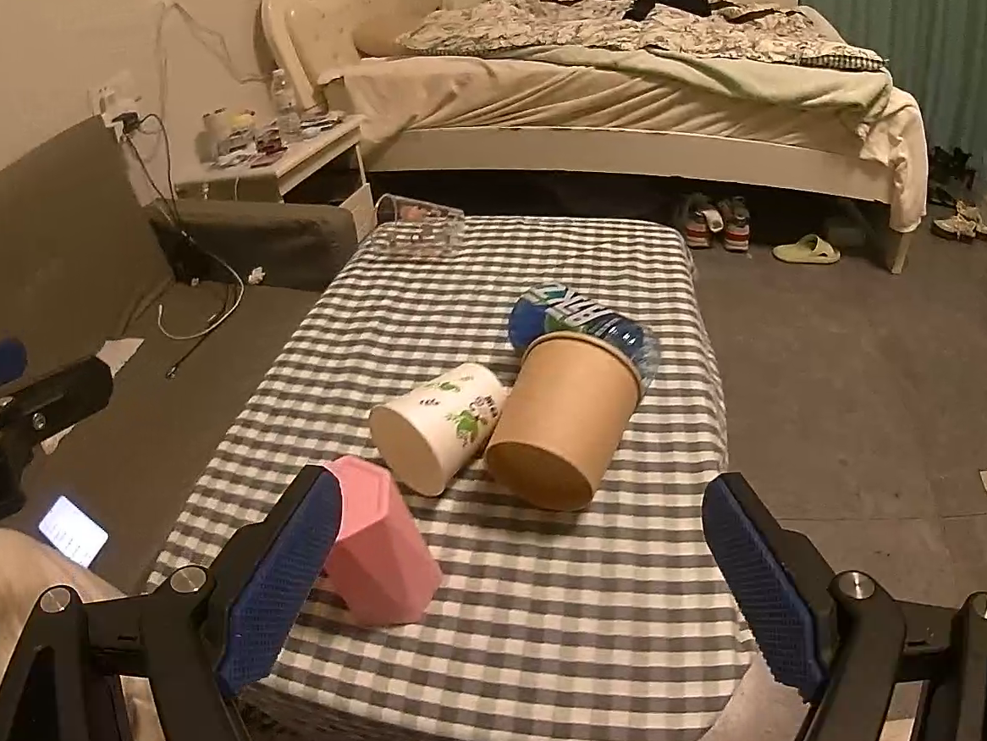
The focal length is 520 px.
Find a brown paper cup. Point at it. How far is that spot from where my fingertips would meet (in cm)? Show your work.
Where the fingertips would meet: at (527, 476), depth ≈ 12.9 cm
Brown paper cup: at (573, 400), depth ≈ 31.3 cm
Ahead = object depth − fingertip depth = 31.3 − 12.9 = 18.4 cm
Right of the fingertips ≈ 2.9 cm
Down from the fingertips ≈ 0.5 cm
Distance = √(ahead² + right² + down²) = √(18.4² + 2.9² + 0.5²) = 18.6 cm
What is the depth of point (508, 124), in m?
1.47
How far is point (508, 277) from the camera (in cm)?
56.4
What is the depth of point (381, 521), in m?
0.23
